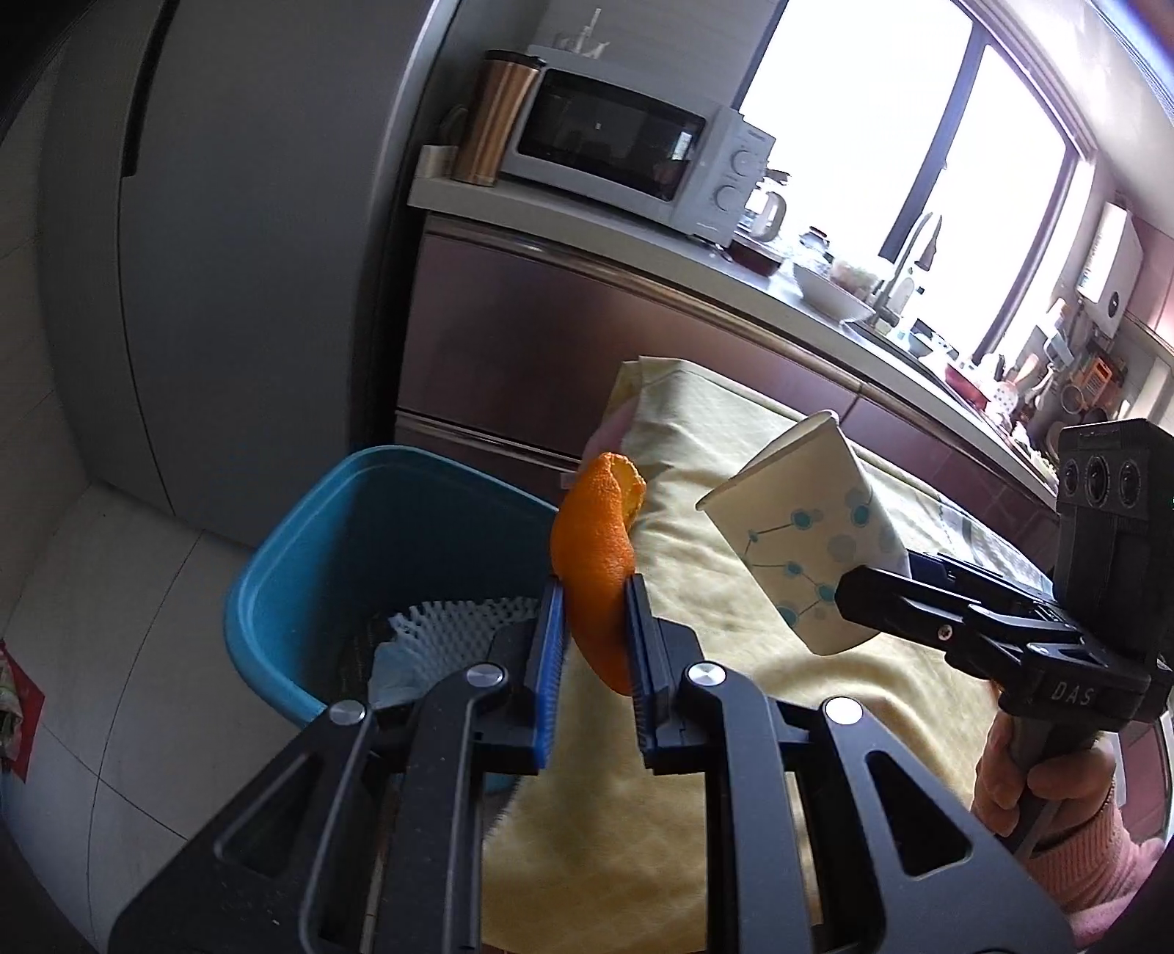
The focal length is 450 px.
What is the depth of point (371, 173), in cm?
37.2
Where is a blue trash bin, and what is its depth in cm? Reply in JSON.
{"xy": [309, 529], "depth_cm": 23.7}
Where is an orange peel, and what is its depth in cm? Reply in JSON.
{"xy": [597, 536], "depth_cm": 12.3}
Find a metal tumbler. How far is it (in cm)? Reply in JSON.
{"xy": [496, 118], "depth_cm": 44.5}
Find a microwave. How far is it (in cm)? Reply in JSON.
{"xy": [630, 147], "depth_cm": 58.5}
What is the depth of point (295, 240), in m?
0.407
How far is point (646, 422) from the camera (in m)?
0.370
